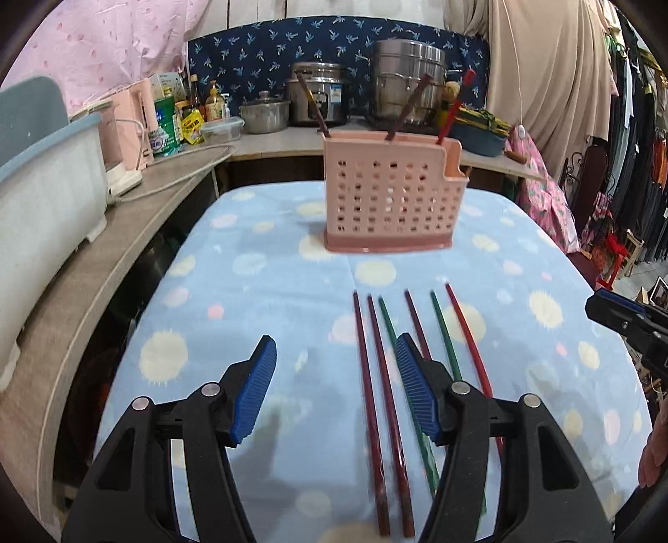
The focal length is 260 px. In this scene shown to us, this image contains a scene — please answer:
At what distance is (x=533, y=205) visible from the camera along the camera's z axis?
30.22 inches

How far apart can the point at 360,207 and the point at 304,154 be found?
1.317ft

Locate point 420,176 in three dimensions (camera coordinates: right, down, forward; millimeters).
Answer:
(100, -110, 273)

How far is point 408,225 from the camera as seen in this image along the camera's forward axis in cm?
31.7

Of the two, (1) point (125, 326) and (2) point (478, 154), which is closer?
(1) point (125, 326)

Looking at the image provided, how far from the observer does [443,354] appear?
0.726ft

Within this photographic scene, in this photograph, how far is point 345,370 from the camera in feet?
0.699

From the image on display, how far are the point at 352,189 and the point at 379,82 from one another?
720mm

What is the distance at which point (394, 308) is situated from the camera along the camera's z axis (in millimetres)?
266

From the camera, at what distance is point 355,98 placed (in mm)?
1019

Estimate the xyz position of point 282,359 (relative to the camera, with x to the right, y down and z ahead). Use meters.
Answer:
(-0.047, 0.080, 0.221)

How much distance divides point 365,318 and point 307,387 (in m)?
0.093

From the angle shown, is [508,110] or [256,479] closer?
[256,479]

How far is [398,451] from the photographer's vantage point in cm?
15.6

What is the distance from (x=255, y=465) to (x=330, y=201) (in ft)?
0.917

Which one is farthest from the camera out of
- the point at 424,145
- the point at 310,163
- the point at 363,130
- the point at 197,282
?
the point at 363,130

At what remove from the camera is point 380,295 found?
0.276 meters
